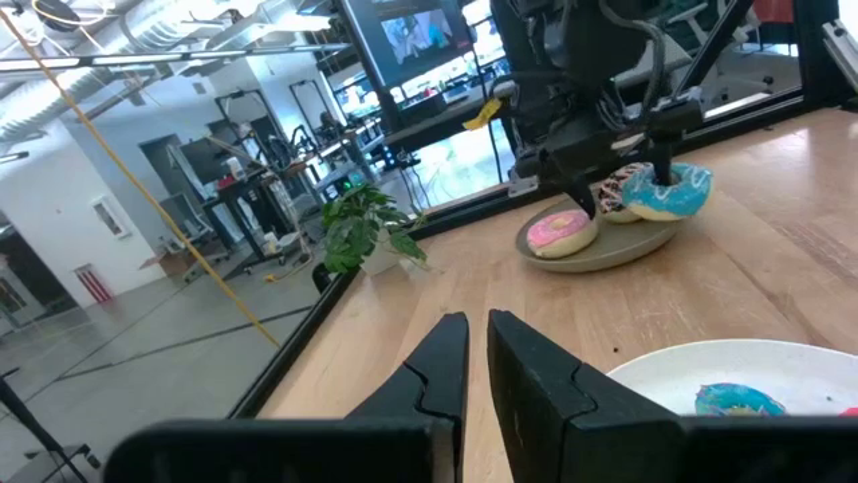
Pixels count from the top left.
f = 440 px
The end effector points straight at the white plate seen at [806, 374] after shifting 202 mm right and 97 mm down.
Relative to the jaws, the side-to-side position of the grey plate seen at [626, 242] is 193 mm right.
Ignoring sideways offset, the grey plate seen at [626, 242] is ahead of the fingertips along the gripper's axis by 334 mm.
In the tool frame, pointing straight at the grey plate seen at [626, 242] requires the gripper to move down.
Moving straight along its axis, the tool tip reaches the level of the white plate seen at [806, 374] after 109 mm.
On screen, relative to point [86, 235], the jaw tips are lower.
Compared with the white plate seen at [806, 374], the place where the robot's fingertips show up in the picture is higher.
